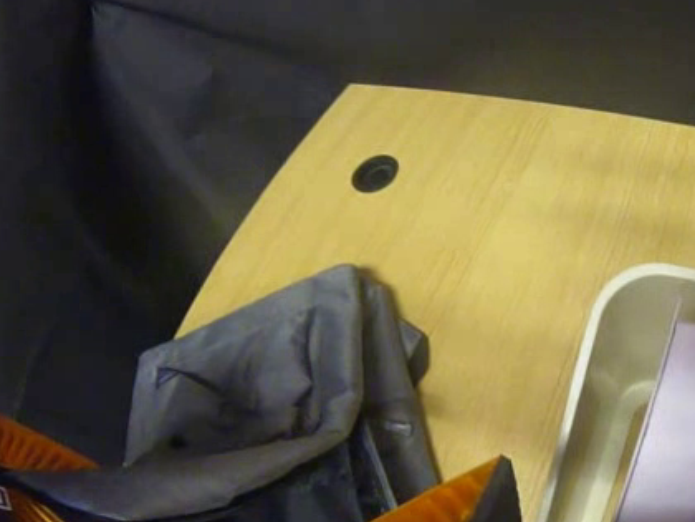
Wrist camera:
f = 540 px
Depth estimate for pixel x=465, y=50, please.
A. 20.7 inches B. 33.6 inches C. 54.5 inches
A. 20.7 inches
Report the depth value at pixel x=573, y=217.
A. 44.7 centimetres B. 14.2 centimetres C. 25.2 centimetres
A. 44.7 centimetres
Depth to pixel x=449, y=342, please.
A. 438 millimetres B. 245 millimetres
A. 438 millimetres
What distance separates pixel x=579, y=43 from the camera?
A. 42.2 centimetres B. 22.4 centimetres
A. 42.2 centimetres
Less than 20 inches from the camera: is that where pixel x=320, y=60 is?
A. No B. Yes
A. No
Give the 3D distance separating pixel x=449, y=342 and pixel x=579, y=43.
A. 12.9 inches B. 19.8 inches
A. 12.9 inches
